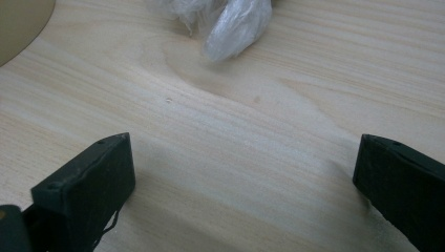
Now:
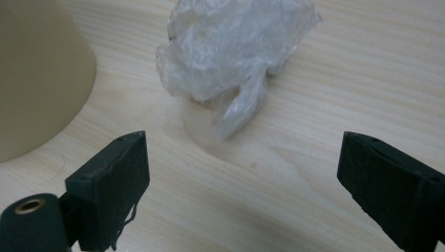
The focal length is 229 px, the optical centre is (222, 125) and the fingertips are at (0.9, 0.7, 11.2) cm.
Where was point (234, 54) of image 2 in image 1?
out of view
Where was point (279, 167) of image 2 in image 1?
[291, 101]
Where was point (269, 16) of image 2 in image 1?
out of view
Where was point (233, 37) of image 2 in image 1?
out of view
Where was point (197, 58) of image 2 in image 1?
out of view
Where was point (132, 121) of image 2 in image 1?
[98, 54]
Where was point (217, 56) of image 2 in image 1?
out of view
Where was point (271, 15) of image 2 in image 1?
out of view
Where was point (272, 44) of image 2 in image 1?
out of view
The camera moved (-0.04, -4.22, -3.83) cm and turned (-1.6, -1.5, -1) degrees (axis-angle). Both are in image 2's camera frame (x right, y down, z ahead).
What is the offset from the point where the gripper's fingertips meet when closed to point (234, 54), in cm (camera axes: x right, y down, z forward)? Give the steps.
Match in image 1: out of view, so can't triangulate
Depth by eye ≈ 14.1 cm
Right of the camera = (x - centre x) · depth / focal length = (234 - 222) · 14.1 / 229 = 0.7 cm
Down from the camera = (y - centre y) · depth / focal length = (54 - 125) · 14.1 / 229 = -4.4 cm
From the fingertips = (right, down, depth) - fingertips = (0.7, -4.4, 14.1) - (0.9, 0.7, 11.2) = (-0.2, -5.1, 2.9) cm
Between the fingers? no
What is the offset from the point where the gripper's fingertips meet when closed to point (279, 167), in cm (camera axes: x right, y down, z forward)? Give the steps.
Match in image 1: (291, 101)
Lens distortion: small
With the camera's turn undone = (291, 101) rotated by (1.6, 1.5, 1) degrees = (298, 96)
Disparity in y = 96 - 167 = -71 px
Pixels from centre = 96 - 125 = -29 px
Depth = (focal length · move down - pixels from centre · move ahead) / disparity = (229 · (-4.22) - (-29) · (-3.83)) / (-71) = (-966.38 - 111.07) / (-71) = -1077.45 / (-71) = 15.2 cm
Right of the camera = (x - centre x) · depth / focal length = (279 - 222) · 15.2 / 229 = 3.8 cm
Down from the camera = (y - centre y) · depth / focal length = (167 - 125) · 15.2 / 229 = 2.8 cm
From the fingertips = (right, down, depth) - fingertips = (3.8, 2.8, 15.2) - (0.9, 0.7, 11.2) = (2.9, 2.1, 4.0) cm
Between the fingers? no
